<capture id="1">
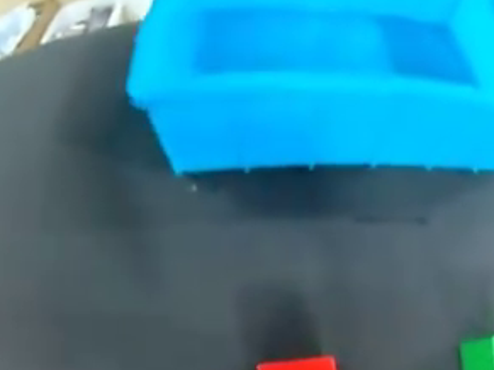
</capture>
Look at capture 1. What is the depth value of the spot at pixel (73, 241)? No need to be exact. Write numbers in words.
seven inches
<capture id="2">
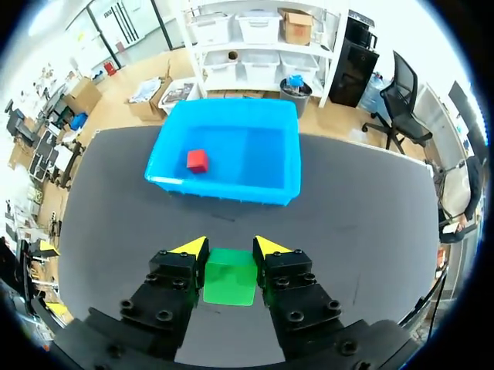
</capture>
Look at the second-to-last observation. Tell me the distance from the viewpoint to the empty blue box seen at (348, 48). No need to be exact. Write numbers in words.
nine inches
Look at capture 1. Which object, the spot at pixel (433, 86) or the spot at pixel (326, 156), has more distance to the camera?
the spot at pixel (326, 156)
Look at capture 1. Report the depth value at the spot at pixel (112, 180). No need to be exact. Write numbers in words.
eight inches
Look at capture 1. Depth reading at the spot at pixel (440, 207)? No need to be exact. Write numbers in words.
seven inches
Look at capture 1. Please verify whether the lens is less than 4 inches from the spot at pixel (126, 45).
no
